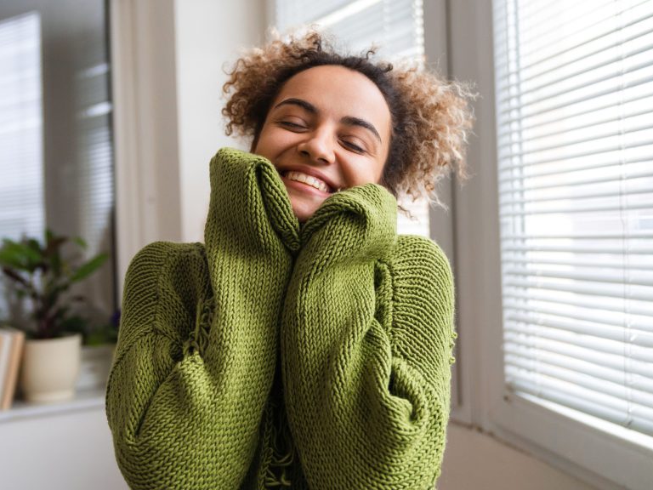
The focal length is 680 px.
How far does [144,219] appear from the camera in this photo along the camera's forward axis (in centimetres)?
243

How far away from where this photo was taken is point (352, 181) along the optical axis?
894 millimetres

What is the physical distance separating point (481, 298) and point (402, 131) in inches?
20.9

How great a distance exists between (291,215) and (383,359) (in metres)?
0.20

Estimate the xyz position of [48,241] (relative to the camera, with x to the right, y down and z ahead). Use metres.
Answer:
(-0.88, -0.01, 2.12)

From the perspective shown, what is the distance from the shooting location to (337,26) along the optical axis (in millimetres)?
1944

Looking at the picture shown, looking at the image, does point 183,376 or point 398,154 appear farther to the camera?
point 398,154

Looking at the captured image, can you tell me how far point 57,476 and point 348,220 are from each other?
170 cm

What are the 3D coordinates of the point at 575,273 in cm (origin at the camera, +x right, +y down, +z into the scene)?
(44, 5, 121)

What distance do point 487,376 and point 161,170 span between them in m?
1.36

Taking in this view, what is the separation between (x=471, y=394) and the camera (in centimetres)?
150

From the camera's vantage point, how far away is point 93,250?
7.89 feet

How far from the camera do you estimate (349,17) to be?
1.89 meters

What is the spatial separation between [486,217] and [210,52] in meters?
1.22

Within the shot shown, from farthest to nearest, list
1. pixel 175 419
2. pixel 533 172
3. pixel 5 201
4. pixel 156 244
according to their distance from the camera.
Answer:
pixel 5 201 > pixel 533 172 > pixel 156 244 > pixel 175 419

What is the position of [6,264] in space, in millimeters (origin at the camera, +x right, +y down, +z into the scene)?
(-992, 59, 2075)

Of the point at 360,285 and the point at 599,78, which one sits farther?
the point at 599,78

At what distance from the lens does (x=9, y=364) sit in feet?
6.60

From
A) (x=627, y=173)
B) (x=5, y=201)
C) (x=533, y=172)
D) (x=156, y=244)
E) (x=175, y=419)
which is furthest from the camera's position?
(x=5, y=201)

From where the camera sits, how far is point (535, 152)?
131cm

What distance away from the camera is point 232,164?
811 millimetres

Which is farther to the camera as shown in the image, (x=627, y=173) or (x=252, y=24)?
(x=252, y=24)

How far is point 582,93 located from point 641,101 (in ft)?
0.46
